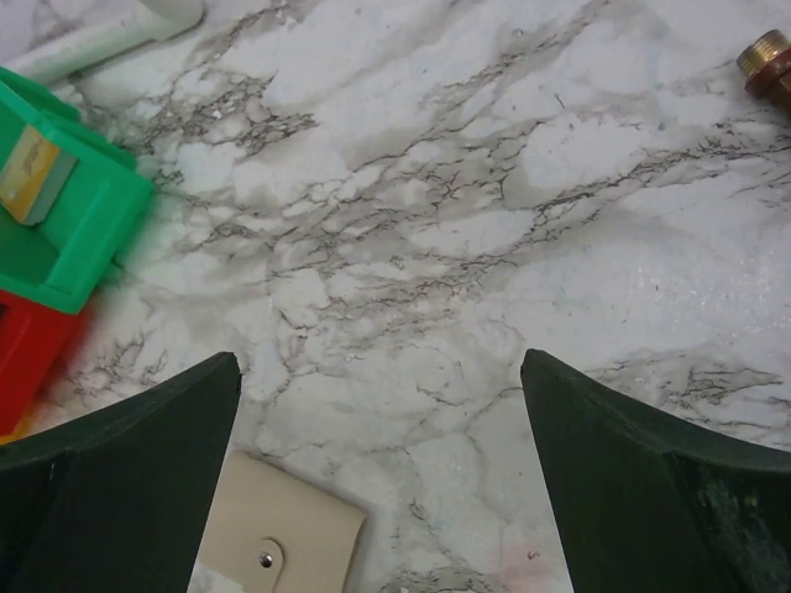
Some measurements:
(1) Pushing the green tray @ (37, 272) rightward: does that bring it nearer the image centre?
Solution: yes
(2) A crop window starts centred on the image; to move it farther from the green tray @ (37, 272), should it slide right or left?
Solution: right
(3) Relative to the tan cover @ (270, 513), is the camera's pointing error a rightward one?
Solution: yes
